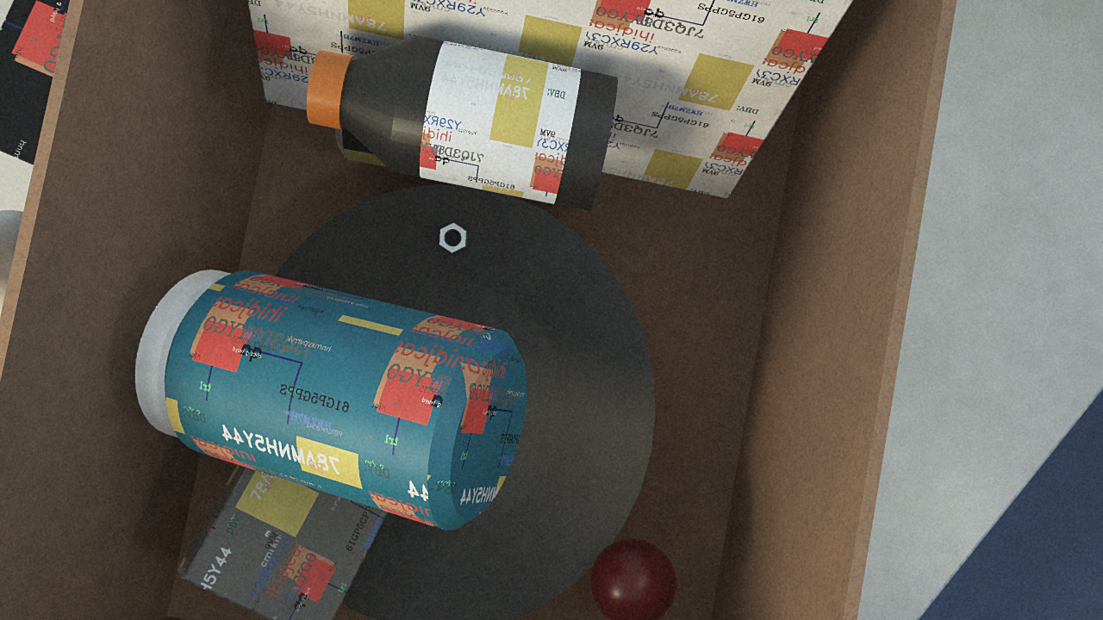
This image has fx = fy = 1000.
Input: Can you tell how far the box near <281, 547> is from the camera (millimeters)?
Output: 449 mm.
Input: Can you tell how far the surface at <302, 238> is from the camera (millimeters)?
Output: 558 mm.
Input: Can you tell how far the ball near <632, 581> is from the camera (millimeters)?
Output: 441 mm.
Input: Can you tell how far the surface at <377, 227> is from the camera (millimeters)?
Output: 513 mm.
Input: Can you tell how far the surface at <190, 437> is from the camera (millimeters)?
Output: 399 mm.
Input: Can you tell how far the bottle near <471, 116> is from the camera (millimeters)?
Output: 382 mm.
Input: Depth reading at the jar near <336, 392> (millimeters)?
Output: 365 mm.
